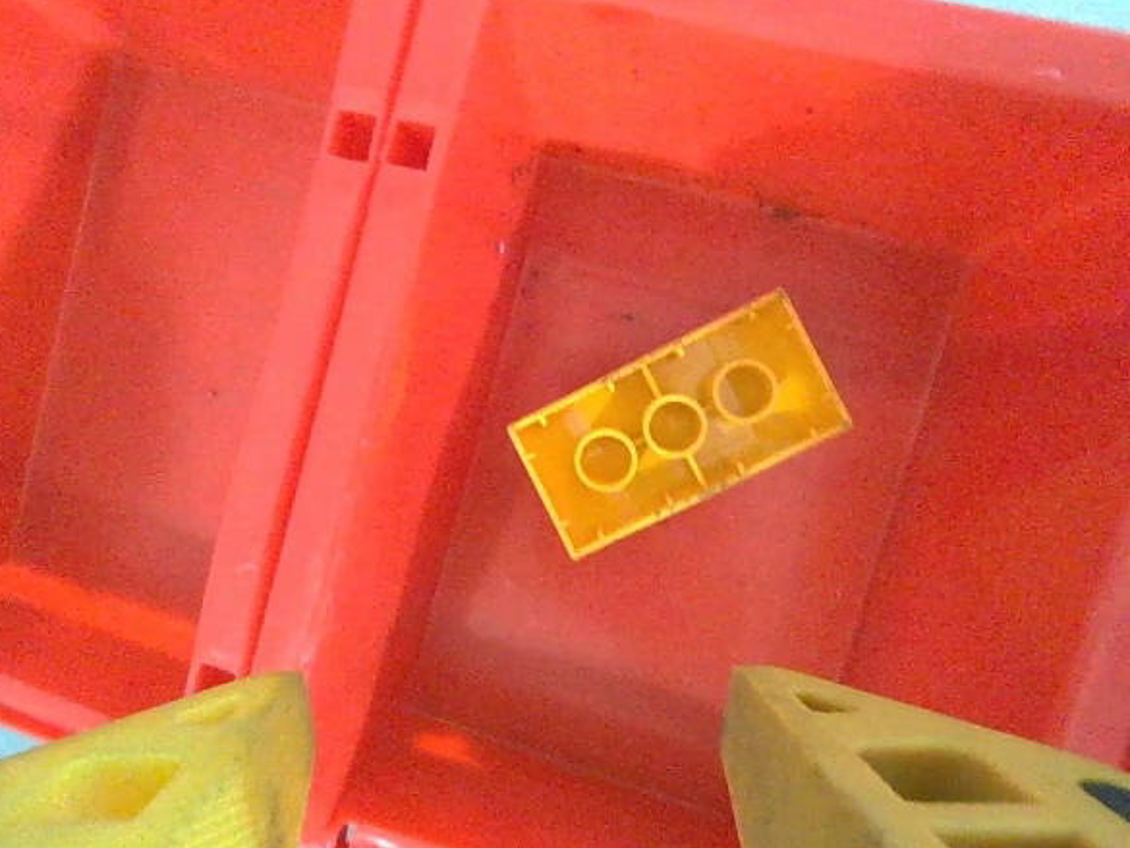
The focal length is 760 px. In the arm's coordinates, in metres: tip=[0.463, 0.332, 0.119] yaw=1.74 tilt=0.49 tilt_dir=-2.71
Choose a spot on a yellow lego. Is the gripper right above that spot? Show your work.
Yellow lego: pixel (680, 449)
Where the gripper would land: (565, 573)
Offset right in the image ≈ 0.026 m
Offset up in the image ≈ 0.031 m
Image right, in the arm's axes = (cos(yaw), sin(yaw)) = (cos(1.74), sin(1.74)) = (-0.168, 0.986)
Image up, in the arm's axes = (-sin(yaw), cos(yaw)) = (-0.986, -0.168)
Move = offset right · image right + offset up · image up = 0.026 · (-0.168, 0.986) + 0.031 · (-0.986, -0.168) = (-0.035, 0.020) m
New position = tip + move = (0.463, 0.332) + (-0.035, 0.020) = (0.428, 0.352) m
Distance to move = √((-0.035)² + 0.020²) = 0.040 m
Lined up (within 0.02 m)? 0.040 ≥ 0.02, so no
